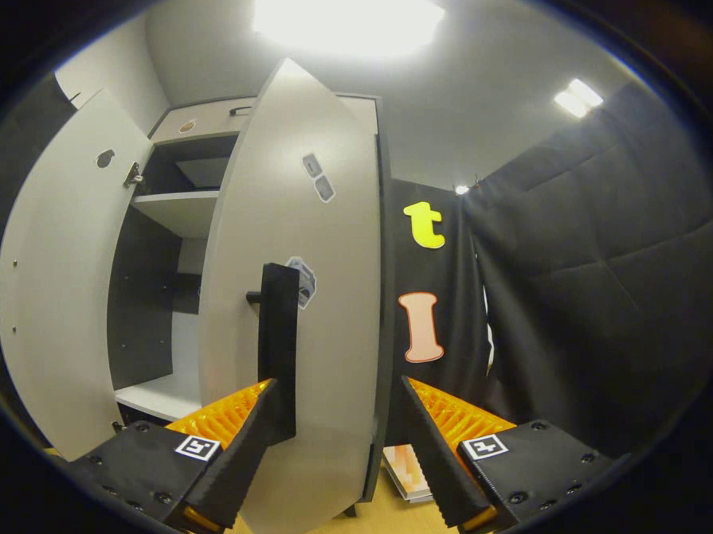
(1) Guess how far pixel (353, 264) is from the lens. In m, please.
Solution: About 0.331 m
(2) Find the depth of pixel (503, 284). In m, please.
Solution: About 0.897 m
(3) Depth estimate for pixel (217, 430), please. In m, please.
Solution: About 0.073 m
